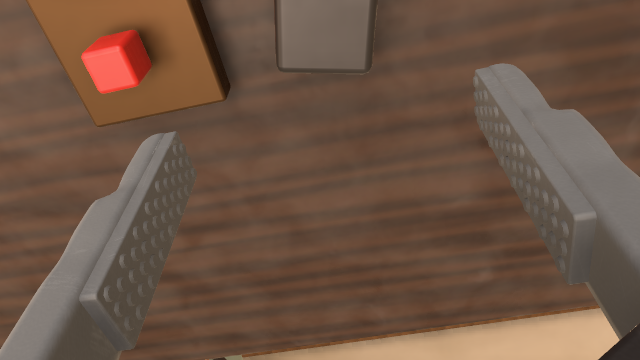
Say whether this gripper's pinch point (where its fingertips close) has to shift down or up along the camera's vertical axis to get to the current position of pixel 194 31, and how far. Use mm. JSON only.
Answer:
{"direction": "up", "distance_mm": 70}

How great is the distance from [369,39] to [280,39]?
0.046 m

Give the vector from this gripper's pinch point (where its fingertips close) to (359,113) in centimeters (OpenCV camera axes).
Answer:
(2.5, -3.0, 19.8)

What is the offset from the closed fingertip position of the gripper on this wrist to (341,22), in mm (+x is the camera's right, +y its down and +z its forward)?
(9, -64, 110)

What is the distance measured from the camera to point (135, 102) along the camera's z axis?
30.3 cm

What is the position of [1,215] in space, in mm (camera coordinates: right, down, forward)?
(-252, 28, 384)

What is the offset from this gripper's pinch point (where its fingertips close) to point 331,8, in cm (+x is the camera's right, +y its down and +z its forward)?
(0.4, -7.0, 10.6)

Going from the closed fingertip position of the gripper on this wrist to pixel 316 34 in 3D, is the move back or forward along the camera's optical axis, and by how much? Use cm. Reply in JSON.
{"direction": "forward", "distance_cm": 11.3}

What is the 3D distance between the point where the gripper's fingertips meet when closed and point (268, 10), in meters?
0.184

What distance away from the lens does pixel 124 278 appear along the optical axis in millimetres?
94

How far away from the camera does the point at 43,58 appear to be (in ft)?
1.017

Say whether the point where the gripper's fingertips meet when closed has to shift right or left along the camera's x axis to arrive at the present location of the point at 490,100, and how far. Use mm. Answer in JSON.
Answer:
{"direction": "right", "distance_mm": 38}

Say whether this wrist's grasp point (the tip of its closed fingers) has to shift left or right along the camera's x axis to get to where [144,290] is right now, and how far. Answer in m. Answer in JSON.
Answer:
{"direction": "left", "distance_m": 0.038}

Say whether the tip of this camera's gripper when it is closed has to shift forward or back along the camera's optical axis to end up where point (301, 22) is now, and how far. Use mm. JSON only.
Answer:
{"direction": "forward", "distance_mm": 110}

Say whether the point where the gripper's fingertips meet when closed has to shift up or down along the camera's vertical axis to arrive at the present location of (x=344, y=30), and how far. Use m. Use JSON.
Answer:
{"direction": "up", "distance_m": 0.061}

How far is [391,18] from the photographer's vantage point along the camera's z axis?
29.5cm

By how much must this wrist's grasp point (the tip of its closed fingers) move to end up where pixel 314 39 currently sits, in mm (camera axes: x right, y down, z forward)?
(-5, -57, 115)

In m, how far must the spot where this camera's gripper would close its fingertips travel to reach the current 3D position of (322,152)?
0.217

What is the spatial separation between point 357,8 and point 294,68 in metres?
0.045

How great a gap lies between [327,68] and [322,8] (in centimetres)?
3.1
